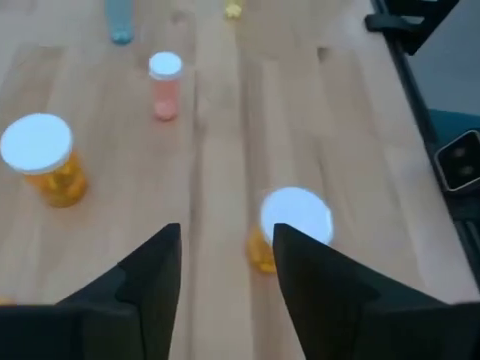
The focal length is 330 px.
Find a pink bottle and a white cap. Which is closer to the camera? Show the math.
Pink bottle: pixel (164, 64), depth ≈ 25.8 cm
White cap: pixel (35, 144), depth ≈ 20.9 cm
Compare the depths: 20.9 < 25.8
Closer: white cap
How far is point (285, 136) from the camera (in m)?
0.312
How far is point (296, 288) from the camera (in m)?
0.087
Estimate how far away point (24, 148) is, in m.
0.207
